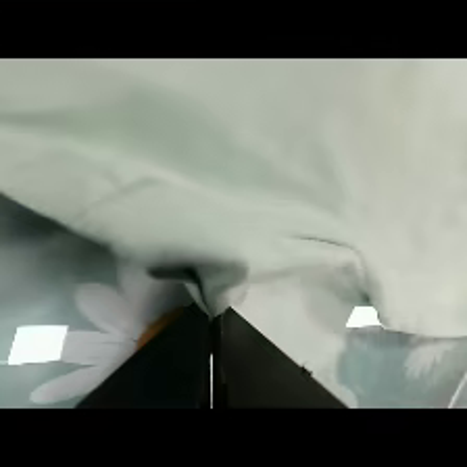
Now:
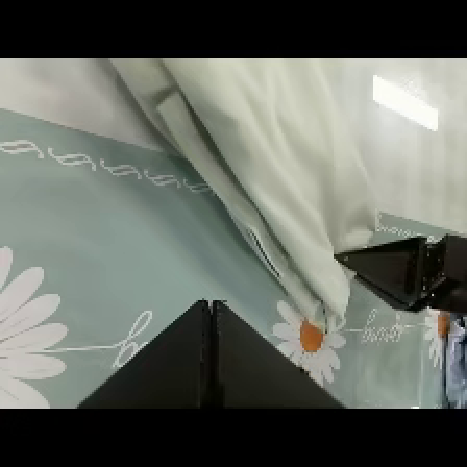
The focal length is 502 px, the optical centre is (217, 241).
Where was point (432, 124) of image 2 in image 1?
out of view
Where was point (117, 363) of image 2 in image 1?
[299, 347]
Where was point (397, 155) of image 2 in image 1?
out of view
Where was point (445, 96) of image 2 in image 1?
out of view
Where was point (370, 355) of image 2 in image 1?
out of view
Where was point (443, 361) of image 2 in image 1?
out of view
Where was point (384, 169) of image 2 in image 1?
out of view
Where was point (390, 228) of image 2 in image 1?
out of view
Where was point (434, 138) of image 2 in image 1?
out of view
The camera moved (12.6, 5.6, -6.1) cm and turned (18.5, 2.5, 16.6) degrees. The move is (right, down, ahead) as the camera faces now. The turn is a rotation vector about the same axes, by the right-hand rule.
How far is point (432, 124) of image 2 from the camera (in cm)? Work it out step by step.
Match in image 1: out of view, so can't triangulate
Depth ≈ 67.6 cm
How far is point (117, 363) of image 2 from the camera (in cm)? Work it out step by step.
Match in image 1: (299, 347)
Lens distortion: small
Corrected for the turn = (299, 347) rotated by (-18.5, -2.5, -16.6) degrees = (341, 502)
Disparity in x = 341 - 117 = 224 px
Pixels from centre = 341 - 217 = 124 px
Depth = (focal length · move right - pixels from centre · move ahead) / disparity = (502 · 12.6 - 124 · (-6.1)) / 224 = (6325.2 - (-756.4)) / 224 = 7081.6 / 224 = 31.6 cm
